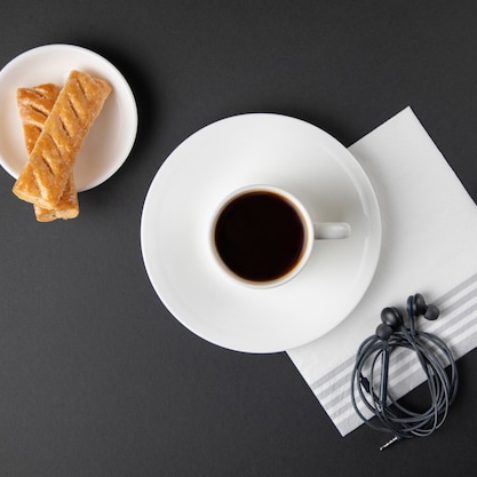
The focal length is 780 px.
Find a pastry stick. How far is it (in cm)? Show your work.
Pixel: (61, 140)
Opposite edges: (31, 203), (92, 77)
Apparent size = √((92 − 31)² + (203 − 77)²) = 140 px
Real size ≈ 9.3 cm
Depth = focal length × real size / apparent size = 780 × 9.3 / 140 = 51.8 cm
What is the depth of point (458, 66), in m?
0.56
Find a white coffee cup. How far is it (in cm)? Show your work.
Pixel: (267, 236)
Opposite edges: (211, 238), (349, 231)
Apparent size = √((349 − 211)² + (238 − 231)²) = 138 px
Real size ≈ 8.9 cm
Depth = focal length × real size / apparent size = 780 × 8.9 / 138 = 50.3 cm
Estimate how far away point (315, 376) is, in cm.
54.5
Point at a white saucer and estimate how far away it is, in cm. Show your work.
Pixel: (235, 171)
Opposite edges: (237, 349), (280, 116)
Apparent size = √((280 − 237)² + (349 − 116)²) = 237 px
Real size ≈ 15.6 cm
Depth = focal length × real size / apparent size = 780 × 15.6 / 237 = 51.3 cm
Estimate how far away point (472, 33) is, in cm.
56.1
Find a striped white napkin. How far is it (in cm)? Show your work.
Pixel: (418, 263)
Opposite edges: (344, 435), (447, 165)
Apparent size = √((447 − 344)² + (435 − 165)²) = 289 px
Real size ≈ 20.4 cm
Depth = focal length × real size / apparent size = 780 × 20.4 / 289 = 55.1 cm
